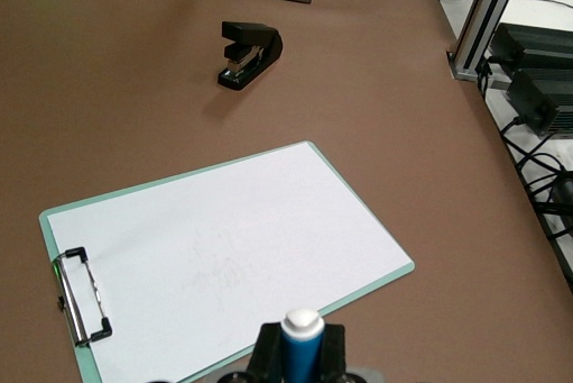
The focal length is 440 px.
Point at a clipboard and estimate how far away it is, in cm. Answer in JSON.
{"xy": [202, 255], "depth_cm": 41.4}
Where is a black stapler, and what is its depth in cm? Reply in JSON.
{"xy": [257, 46], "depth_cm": 63.1}
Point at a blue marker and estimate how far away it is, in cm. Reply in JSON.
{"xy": [302, 327], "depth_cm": 14.2}
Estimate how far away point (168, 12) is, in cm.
74.4
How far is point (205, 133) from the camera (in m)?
0.543
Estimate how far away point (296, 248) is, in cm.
44.1
